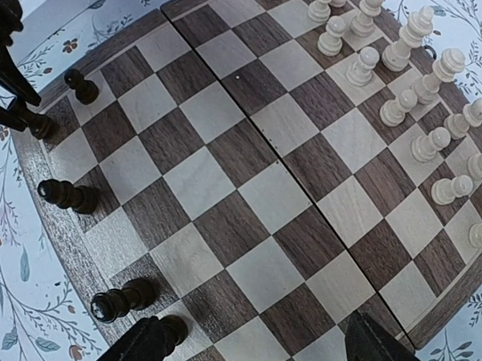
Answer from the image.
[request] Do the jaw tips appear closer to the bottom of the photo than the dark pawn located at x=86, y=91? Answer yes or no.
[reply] Yes.
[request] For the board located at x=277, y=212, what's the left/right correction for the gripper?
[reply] For the board located at x=277, y=212: 1.3 centimetres to the right.
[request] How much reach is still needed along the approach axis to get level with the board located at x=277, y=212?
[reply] I'd say 7.4 centimetres.
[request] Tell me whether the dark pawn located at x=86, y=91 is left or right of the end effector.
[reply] I'm going with left.
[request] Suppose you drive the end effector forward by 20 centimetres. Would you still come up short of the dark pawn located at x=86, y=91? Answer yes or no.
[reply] No
